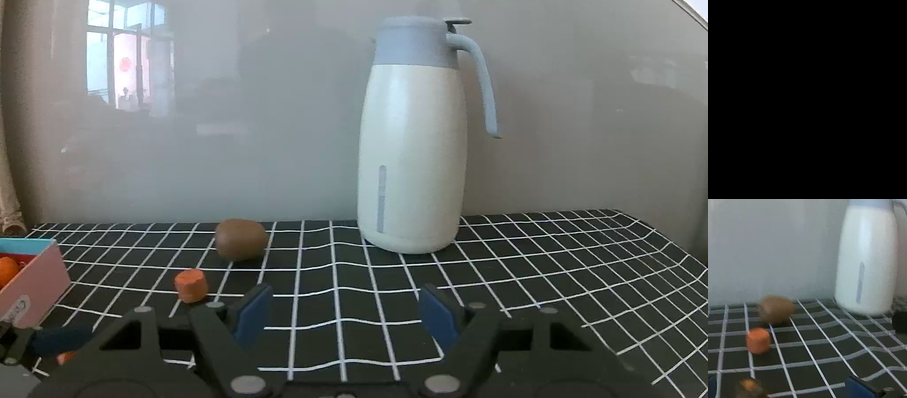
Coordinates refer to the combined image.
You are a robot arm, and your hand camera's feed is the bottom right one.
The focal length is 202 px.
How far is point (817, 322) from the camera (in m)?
0.343
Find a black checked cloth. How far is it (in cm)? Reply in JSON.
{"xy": [808, 357], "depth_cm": 25.2}
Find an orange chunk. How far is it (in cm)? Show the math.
Position in the image: (758, 340)
Edges: (758, 327), (758, 354)
Span in pixels = 354 - 327 = 27 px
True span: about 3.6 cm
Depth = focal length * true span / span in pixels = 202 * 3.6 / 27 = 26.9 cm
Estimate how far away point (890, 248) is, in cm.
31.5
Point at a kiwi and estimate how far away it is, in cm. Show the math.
Position in the image: (776, 309)
Edges: (757, 309), (794, 311)
Span in pixels = sqrt((794 - 757)^2 + (311 - 309)^2) = 37 px
True span: about 6.0 cm
Depth = focal length * true span / span in pixels = 202 * 6.0 / 37 = 32.8 cm
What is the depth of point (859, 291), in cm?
35.3
